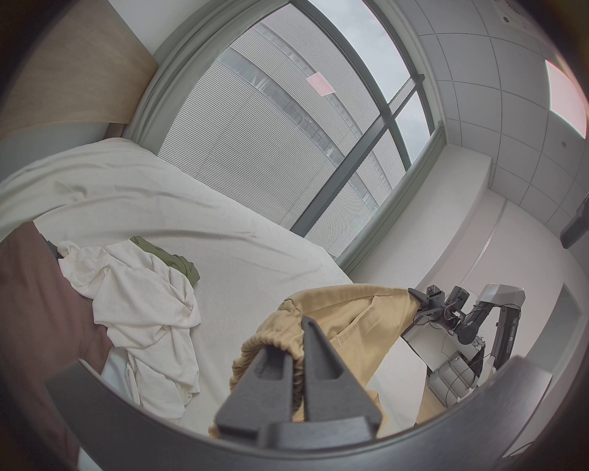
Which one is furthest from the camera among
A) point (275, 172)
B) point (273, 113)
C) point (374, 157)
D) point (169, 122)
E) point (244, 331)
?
point (374, 157)

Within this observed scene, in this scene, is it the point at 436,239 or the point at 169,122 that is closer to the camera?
the point at 169,122

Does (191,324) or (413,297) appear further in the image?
(413,297)

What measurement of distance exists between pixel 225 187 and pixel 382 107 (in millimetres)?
1750

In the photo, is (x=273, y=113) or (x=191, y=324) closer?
(x=191, y=324)

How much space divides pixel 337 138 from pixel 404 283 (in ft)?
5.836

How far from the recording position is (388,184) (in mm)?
1756

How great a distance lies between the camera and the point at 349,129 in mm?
1305

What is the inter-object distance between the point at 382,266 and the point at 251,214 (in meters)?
1.741

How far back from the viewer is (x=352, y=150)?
143.5 centimetres

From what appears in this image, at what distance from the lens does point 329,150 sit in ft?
4.404

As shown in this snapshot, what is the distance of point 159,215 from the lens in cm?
38.7

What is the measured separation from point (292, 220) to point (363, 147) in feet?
3.367

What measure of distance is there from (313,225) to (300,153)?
694 mm

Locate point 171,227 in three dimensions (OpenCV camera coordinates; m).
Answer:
(-0.357, -0.024, 0.387)

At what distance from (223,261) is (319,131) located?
1.306 metres

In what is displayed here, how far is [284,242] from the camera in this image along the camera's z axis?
40.01 inches

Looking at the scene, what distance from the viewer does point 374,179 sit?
1.617 m

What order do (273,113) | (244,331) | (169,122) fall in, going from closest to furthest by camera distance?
(244,331), (169,122), (273,113)

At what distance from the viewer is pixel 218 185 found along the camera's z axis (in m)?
1.074

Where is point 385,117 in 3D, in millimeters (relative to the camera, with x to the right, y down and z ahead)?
(956, -1249, 1283)

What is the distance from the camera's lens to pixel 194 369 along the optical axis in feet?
0.537

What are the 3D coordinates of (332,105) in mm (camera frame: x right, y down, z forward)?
(328, -1133, 1112)
